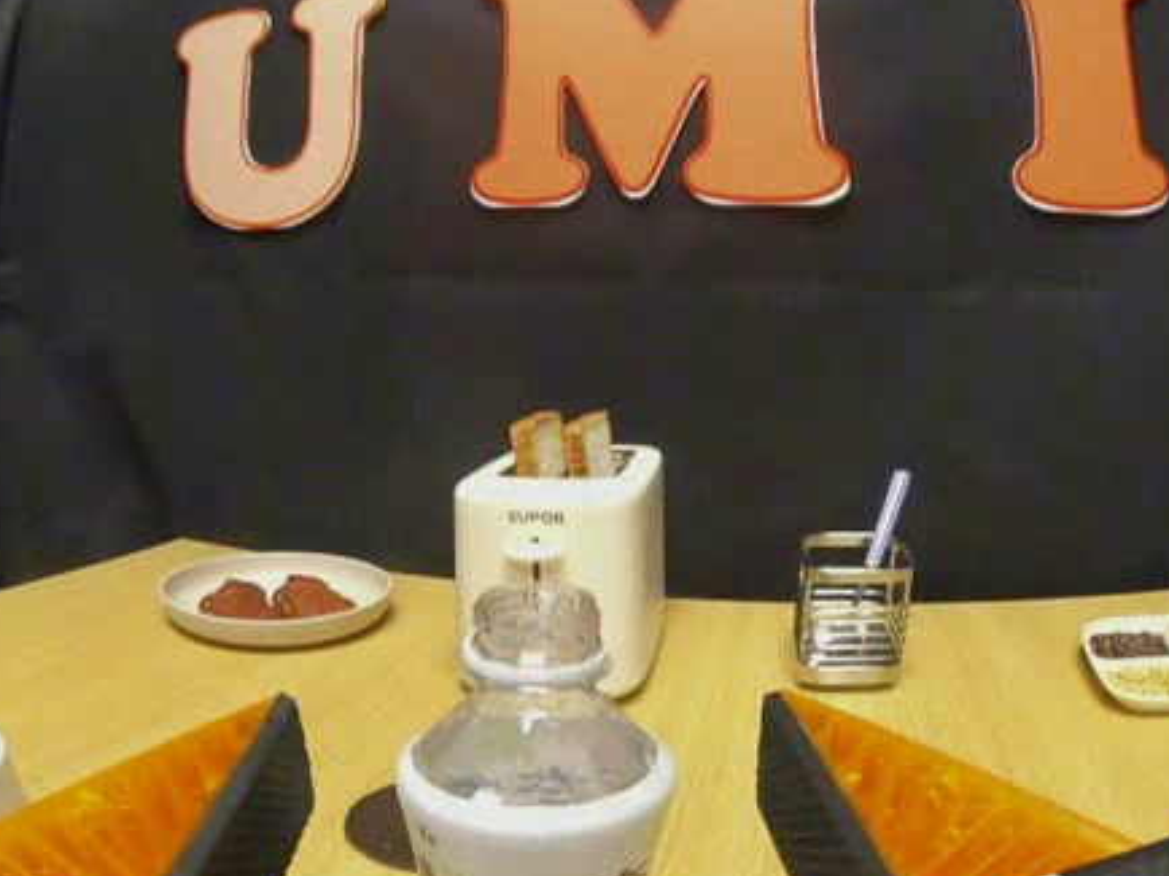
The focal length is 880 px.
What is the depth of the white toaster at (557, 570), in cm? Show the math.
Physical span ≈ 12.2 cm
Edges: (456, 570), (661, 570)
Span in pixels = 661 - 456 = 205 px
Depth = focal length × physical span / span in pixels = 880 × 12.2 / 205 = 52.4 cm
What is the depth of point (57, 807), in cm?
9.4
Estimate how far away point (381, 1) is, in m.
0.854
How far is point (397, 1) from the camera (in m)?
0.848
